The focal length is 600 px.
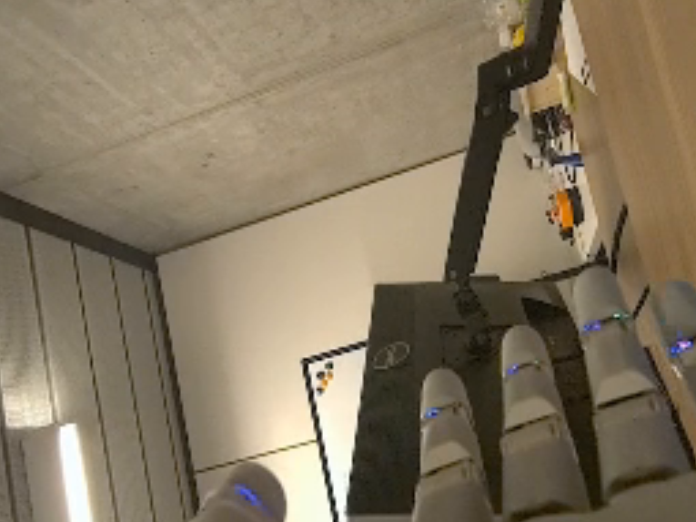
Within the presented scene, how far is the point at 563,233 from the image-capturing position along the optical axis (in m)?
1.949

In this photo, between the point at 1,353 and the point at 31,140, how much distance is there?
1.815 feet

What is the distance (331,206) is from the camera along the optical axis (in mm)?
2490

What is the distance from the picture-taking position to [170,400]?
245.4 centimetres

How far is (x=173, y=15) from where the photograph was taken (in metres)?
1.503

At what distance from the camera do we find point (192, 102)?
179.7 cm

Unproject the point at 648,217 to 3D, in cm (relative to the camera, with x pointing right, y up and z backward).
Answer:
(23.4, 3.0, -45.8)

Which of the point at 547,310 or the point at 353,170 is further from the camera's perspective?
the point at 353,170

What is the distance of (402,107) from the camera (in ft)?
6.610

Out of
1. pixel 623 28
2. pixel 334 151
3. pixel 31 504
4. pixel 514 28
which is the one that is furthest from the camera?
pixel 334 151

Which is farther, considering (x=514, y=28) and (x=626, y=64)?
(x=514, y=28)

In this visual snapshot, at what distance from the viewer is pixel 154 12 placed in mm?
1485

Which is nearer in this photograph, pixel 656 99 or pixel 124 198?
pixel 656 99

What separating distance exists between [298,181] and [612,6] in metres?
1.939

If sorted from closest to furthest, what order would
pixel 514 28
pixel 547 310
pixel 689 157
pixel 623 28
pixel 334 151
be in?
pixel 689 157 → pixel 623 28 → pixel 547 310 → pixel 514 28 → pixel 334 151

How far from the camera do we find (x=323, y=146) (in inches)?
84.23

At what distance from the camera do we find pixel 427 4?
5.279 feet

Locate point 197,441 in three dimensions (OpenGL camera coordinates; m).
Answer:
(-0.600, -0.682, -2.454)

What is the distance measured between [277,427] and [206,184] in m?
0.878

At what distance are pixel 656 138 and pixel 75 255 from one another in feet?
7.023

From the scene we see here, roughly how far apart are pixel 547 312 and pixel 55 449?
142.9cm

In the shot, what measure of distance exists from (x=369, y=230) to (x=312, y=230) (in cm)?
23.6

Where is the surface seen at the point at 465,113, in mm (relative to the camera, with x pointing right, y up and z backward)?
(409, 444, -2114)
